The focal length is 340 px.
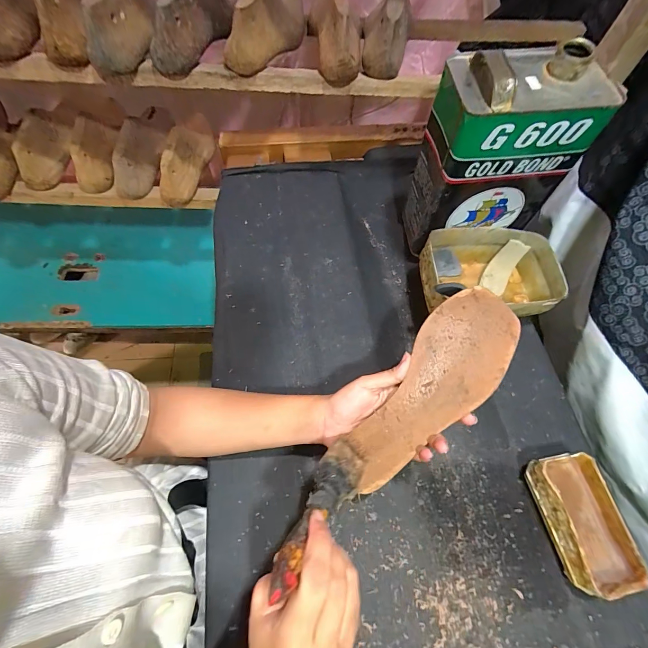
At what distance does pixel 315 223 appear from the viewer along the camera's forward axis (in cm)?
56.7

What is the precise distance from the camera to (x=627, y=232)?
0.497 metres

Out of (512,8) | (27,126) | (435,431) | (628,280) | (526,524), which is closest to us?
(435,431)

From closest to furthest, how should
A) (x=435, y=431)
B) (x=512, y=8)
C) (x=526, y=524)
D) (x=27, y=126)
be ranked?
(x=435, y=431) → (x=526, y=524) → (x=27, y=126) → (x=512, y=8)

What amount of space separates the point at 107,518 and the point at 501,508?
0.407m

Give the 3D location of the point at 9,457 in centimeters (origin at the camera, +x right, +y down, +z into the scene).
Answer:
(-17.9, 7.6, 19.2)

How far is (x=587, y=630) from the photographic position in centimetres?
33.9

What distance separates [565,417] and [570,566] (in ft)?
0.542

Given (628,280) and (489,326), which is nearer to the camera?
(489,326)

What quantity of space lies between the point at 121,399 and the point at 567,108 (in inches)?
20.41

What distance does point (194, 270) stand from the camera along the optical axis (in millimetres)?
840

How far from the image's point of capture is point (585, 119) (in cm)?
34.5

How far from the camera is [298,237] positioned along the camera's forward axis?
0.553 m

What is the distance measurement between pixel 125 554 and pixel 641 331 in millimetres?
683

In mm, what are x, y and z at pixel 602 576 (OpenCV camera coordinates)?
(288, 261, 348)

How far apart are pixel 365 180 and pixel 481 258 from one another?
10.07 inches

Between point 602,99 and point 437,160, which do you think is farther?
point 437,160

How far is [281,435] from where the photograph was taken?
353 millimetres

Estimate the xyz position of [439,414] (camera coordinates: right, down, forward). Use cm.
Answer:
(11.1, 8.7, 32.4)

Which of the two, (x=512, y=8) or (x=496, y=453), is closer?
(x=496, y=453)

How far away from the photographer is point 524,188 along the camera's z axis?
1.417 ft

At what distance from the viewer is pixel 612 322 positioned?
0.525 m

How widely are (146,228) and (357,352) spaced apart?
704 mm
